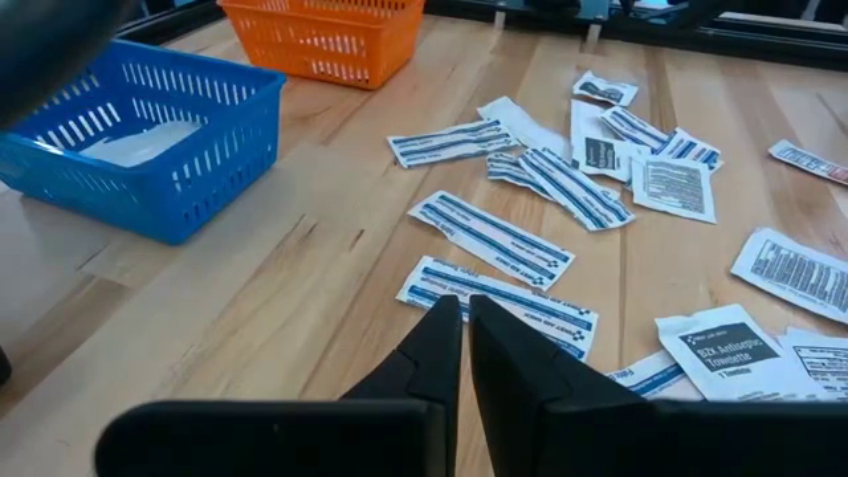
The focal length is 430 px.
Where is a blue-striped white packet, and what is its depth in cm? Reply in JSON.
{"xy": [510, 249], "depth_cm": 23.0}
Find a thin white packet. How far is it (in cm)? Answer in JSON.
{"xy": [737, 366], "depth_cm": 17.5}
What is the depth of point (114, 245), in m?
0.222
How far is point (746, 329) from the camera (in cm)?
19.3
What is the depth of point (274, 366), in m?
0.176
